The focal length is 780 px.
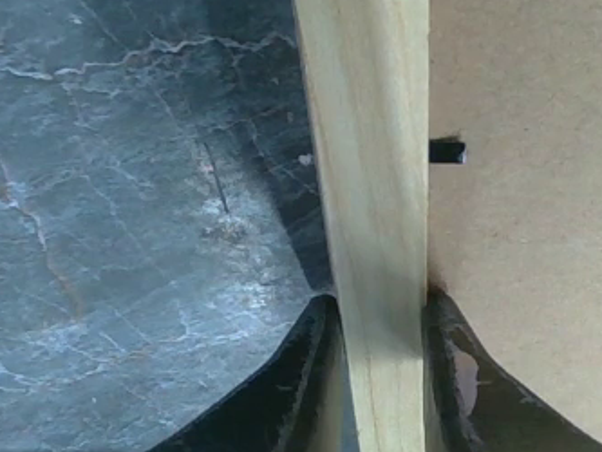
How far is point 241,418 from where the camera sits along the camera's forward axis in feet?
0.288

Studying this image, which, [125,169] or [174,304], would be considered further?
[174,304]

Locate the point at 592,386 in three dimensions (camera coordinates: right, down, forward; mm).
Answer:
(71, 39, 185)

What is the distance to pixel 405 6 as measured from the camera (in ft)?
0.324

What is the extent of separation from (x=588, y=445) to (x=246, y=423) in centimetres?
3.6

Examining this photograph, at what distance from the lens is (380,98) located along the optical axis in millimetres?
108

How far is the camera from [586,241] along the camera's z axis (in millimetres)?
142

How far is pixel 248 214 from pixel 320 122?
2.8cm

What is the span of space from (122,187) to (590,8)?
0.075 m

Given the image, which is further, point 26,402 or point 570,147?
point 26,402

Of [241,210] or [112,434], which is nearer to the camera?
[241,210]

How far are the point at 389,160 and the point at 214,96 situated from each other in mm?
27

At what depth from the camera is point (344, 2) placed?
9.7 cm

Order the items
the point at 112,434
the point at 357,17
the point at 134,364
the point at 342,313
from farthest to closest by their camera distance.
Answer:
the point at 112,434 → the point at 134,364 → the point at 342,313 → the point at 357,17

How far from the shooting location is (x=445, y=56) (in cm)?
10.9

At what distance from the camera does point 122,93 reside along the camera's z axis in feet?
0.366

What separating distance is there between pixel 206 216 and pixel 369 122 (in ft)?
0.116

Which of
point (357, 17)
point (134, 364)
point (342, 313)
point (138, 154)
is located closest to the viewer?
point (357, 17)

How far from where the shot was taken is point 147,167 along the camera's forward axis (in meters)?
0.123

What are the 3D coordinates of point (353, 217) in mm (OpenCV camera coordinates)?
(9, -1, 124)

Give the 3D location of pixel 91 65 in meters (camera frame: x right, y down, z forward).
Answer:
(-0.028, -0.021, 0.108)

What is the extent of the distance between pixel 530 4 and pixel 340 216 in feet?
0.141

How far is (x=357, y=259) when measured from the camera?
0.131 metres
